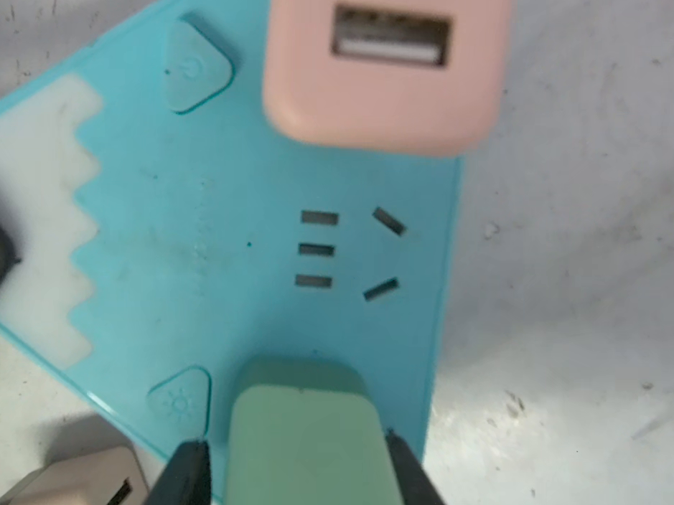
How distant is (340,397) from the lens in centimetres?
9.4

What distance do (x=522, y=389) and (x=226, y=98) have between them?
10.3 cm

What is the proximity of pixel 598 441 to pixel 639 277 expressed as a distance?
4.1 centimetres

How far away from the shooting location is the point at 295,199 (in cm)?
10.0

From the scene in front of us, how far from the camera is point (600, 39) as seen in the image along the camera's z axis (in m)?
0.116

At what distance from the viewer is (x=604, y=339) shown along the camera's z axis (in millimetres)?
131

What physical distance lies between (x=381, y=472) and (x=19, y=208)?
8.2 cm

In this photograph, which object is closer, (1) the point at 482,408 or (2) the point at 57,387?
(1) the point at 482,408

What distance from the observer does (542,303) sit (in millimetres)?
132

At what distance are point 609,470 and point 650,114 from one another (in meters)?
0.083

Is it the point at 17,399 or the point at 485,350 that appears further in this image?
the point at 17,399

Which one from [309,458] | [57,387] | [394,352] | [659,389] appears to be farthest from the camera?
[57,387]

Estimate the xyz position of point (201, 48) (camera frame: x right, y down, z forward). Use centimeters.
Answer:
(-2.7, -3.8, 9.1)

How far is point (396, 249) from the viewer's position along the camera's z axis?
105 mm

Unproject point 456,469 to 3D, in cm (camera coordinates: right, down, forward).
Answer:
(3.2, 5.5, 14.7)

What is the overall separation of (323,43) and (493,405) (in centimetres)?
11.1

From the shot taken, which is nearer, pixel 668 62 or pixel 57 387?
pixel 668 62

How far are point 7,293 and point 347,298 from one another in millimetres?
72

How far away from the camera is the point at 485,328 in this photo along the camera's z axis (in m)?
0.137

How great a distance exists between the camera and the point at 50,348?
102 mm

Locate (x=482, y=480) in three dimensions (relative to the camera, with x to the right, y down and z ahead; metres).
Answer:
(0.038, 0.057, 0.146)

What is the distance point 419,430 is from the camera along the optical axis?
0.117 metres

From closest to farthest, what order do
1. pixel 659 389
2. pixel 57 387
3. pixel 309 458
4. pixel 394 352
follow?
pixel 309 458 → pixel 394 352 → pixel 659 389 → pixel 57 387
